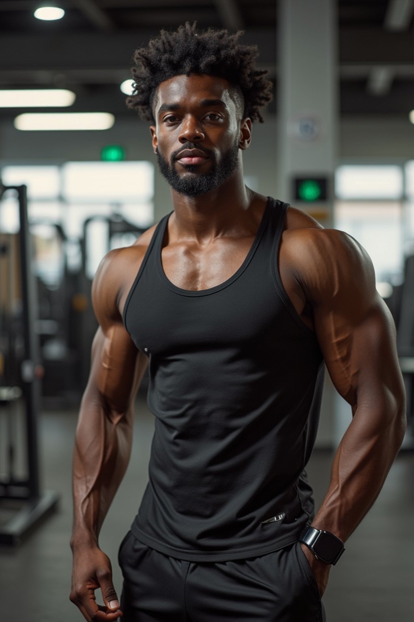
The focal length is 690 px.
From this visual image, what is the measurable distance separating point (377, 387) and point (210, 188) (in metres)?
0.45

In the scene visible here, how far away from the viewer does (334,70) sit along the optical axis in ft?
15.2

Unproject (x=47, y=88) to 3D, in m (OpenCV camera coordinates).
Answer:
(-1.59, -2.23, 6.91)

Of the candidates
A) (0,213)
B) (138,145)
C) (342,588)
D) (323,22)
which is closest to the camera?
(342,588)

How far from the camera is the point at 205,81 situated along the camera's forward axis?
1.23 metres

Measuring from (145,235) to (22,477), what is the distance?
132 inches

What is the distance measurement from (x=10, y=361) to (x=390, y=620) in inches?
92.7

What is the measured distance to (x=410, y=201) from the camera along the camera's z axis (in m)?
9.98

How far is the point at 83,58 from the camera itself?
574 cm

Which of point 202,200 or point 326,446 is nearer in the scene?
point 202,200

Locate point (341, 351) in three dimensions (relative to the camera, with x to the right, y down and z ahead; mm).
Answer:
(228, 69, 1169)

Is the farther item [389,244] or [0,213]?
[389,244]

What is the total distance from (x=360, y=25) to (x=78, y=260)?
11.1 feet

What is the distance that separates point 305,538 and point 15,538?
8.08 feet

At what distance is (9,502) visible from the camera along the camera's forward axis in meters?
3.84

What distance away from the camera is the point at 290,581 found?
112 cm

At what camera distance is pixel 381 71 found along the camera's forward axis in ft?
24.8

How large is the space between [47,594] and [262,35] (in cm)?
463

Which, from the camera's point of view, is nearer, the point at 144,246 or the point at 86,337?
the point at 144,246

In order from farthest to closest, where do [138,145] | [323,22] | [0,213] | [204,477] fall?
[138,145] → [0,213] → [323,22] → [204,477]

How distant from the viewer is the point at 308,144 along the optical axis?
4.50m

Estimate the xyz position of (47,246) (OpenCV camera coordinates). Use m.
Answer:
(-2.53, -1.02, 10.95)

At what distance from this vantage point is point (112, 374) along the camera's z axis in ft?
4.63
